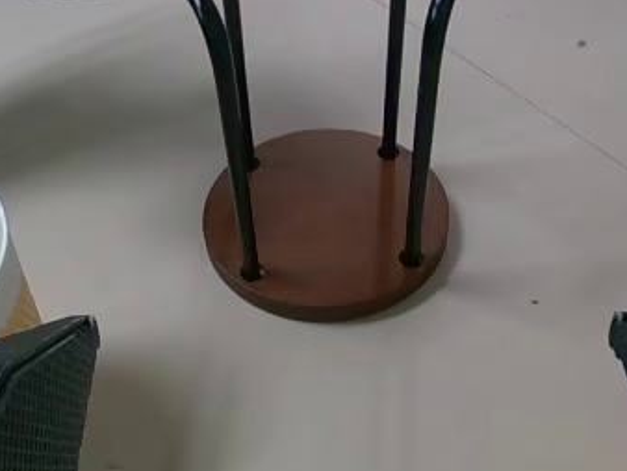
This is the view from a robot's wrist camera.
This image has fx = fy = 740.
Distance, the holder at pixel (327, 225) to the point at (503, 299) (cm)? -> 7.8
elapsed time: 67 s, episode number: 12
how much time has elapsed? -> 67 s
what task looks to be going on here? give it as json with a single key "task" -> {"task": "unclear, maybe doing something with the rack or stand in view"}
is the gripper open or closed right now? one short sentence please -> the gripper looks wide open.
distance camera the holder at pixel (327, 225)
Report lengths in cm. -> 31.5
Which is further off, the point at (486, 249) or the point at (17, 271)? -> point at (486, 249)
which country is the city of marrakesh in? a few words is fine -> morocco
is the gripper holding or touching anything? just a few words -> nothing that i can see
